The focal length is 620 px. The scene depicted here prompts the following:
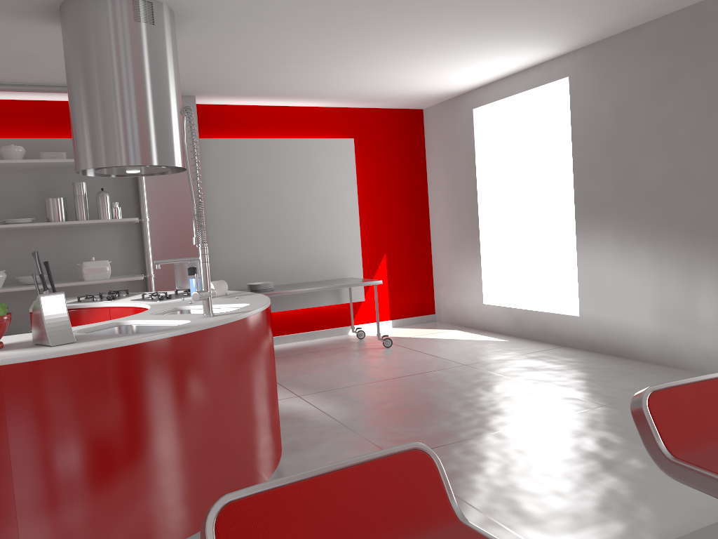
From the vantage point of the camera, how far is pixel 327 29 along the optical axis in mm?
4323

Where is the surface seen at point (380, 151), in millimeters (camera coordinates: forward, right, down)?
(7319, 252, -1382)

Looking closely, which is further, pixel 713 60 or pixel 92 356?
pixel 713 60

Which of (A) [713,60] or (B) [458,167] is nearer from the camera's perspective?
(A) [713,60]

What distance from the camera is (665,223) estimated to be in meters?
4.66

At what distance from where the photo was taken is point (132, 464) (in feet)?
7.18

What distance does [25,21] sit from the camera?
378 centimetres

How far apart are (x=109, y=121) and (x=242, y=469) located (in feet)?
6.81

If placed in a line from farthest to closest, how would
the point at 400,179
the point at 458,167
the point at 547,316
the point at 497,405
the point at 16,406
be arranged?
1. the point at 400,179
2. the point at 458,167
3. the point at 547,316
4. the point at 497,405
5. the point at 16,406

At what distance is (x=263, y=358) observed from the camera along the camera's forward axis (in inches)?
113

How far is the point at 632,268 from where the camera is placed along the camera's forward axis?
497 cm

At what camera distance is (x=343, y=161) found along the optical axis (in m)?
6.79

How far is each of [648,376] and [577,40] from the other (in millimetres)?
2689

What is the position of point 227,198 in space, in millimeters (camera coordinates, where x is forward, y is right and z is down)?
(6266, -1325, -717)

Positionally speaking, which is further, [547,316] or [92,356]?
[547,316]

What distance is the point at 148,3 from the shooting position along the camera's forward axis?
3.55 m

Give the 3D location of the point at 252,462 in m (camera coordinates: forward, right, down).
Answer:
(2.70, -0.46, 0.83)

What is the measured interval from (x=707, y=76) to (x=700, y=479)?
3996 mm

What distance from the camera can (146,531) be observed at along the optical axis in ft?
7.29

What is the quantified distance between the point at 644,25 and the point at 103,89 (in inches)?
152

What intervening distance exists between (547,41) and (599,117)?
75cm

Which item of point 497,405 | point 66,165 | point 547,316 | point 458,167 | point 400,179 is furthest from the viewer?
point 400,179

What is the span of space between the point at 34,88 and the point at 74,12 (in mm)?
2080
